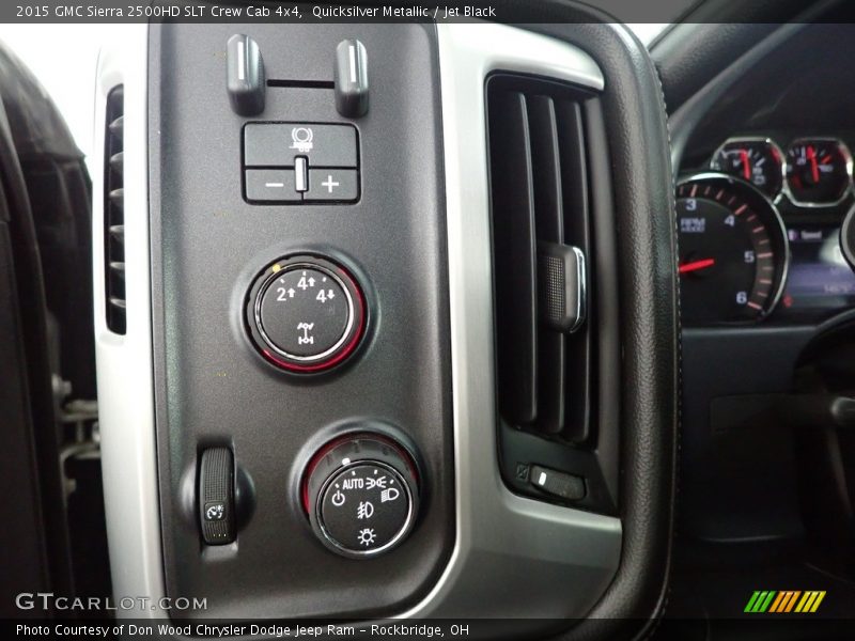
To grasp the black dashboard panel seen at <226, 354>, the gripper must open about 11.0 centimeters.
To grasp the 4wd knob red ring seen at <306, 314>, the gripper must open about 4.4 centimeters.
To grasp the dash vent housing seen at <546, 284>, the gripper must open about 4.0 centimeters.
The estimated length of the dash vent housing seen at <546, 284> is 16.9 centimeters.
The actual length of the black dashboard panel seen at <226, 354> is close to 22.3 centimeters.
